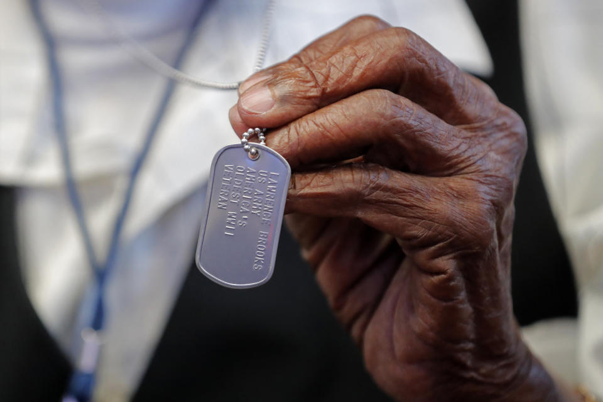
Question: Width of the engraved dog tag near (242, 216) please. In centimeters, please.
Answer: 2.7 cm

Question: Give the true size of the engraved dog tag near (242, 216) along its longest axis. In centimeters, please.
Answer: 5.0 cm

